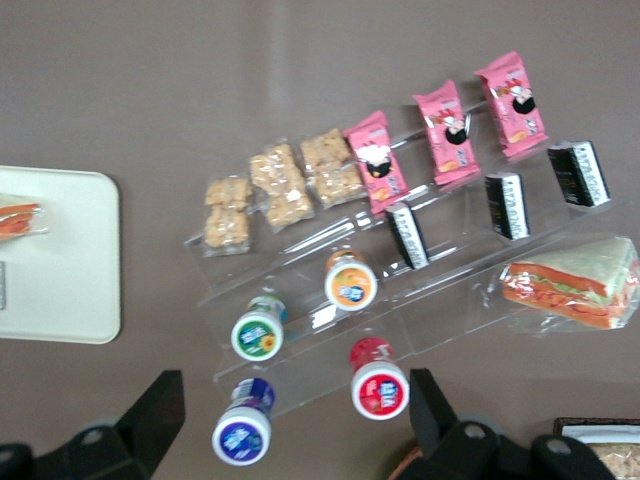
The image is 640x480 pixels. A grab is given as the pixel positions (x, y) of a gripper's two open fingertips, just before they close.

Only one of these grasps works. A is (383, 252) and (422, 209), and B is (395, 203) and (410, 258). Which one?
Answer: A

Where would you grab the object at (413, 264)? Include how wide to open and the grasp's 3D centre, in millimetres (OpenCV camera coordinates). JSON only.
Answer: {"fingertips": [[384, 242], [424, 225]], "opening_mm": 52, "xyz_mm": [97, -8, 467]}

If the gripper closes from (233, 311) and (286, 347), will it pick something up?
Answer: Yes

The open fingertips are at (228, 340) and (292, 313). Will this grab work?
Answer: Yes

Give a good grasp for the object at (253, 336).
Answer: [[231, 315], [290, 339]]

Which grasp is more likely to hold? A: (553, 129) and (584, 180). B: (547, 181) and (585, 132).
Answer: B

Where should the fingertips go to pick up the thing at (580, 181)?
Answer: [[546, 190], [616, 195]]

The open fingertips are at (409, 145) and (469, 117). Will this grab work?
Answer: Yes

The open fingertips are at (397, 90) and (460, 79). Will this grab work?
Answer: No

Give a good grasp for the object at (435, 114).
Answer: [[410, 144], [471, 128]]

